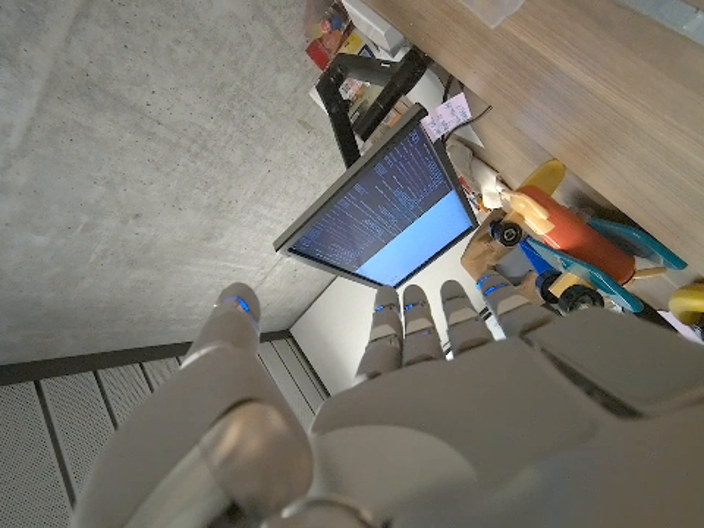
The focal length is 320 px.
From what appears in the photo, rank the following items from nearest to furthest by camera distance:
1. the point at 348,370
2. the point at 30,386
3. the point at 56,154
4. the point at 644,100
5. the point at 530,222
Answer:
the point at 644,100, the point at 530,222, the point at 56,154, the point at 30,386, the point at 348,370

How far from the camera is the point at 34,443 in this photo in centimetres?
105.3

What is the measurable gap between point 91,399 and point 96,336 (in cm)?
24.2

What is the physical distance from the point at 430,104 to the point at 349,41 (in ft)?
1.159

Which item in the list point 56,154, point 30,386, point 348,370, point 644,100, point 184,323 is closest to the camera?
point 644,100

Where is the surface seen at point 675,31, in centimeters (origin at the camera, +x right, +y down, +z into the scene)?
(19.8, -13.1, 21.2)

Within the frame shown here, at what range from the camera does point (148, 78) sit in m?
0.884

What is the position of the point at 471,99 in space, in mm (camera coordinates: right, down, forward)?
(221, -280, 625)

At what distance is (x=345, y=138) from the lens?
0.840 m

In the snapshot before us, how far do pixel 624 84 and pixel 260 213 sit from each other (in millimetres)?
1392

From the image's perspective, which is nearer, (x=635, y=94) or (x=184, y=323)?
(x=635, y=94)

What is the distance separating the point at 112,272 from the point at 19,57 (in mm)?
690

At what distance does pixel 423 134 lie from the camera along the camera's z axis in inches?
23.99

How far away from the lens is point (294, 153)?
1391 millimetres

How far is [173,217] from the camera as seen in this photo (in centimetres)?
122.4

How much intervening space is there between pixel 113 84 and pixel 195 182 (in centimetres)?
37.9

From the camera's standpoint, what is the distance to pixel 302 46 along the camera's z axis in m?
1.105

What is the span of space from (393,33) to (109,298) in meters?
1.344

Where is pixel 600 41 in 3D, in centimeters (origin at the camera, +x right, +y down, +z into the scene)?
(19.0, -15.6, 26.3)

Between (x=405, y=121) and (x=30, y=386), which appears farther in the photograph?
(x=30, y=386)

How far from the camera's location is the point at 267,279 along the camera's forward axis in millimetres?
1918

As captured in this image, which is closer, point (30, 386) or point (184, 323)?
point (30, 386)

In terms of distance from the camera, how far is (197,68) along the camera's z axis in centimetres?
94.6
